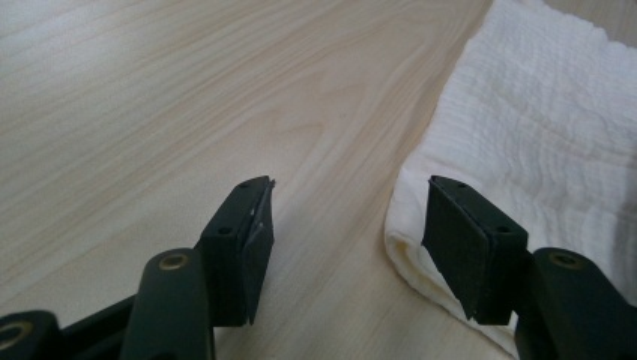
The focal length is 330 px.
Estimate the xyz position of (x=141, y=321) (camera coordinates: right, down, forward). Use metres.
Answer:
(-0.028, 0.022, 0.051)

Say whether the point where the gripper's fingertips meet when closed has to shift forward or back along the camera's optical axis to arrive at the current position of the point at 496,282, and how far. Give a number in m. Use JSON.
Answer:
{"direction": "back", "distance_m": 0.044}

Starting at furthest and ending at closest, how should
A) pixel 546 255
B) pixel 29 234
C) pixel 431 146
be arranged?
pixel 431 146 > pixel 29 234 > pixel 546 255

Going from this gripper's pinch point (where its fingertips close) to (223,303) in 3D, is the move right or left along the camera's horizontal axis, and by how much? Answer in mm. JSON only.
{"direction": "left", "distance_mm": 30}

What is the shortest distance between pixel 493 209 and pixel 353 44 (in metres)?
0.155

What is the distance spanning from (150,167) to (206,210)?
3.0 centimetres

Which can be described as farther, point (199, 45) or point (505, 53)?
point (505, 53)

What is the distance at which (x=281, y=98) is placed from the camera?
0.167 m

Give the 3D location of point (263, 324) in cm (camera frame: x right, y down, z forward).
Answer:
(-1.9, 5.1, 11.5)

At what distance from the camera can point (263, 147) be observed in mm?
150

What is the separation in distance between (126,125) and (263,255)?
0.096m

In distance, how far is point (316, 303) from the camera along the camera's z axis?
0.401ft

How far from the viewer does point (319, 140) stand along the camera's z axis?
0.159 meters

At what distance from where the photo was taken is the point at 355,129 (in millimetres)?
168

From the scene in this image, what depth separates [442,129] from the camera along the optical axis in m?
0.162

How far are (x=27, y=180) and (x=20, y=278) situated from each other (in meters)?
0.036

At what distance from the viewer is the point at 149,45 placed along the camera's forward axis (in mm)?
163

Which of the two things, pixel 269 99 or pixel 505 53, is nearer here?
pixel 269 99

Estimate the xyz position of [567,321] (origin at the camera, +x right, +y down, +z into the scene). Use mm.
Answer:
(40, 23, 51)

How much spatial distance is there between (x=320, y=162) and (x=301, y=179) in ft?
0.045

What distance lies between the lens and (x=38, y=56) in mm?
146

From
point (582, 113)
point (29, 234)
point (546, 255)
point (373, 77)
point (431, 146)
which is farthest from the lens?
point (582, 113)

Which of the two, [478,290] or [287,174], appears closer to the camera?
[478,290]

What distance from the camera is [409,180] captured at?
14.5 cm

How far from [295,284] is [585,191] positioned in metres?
0.171

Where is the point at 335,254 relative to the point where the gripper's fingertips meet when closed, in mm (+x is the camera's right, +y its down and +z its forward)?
(-3, 23, 20)

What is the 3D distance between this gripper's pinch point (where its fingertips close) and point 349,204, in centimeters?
3.3
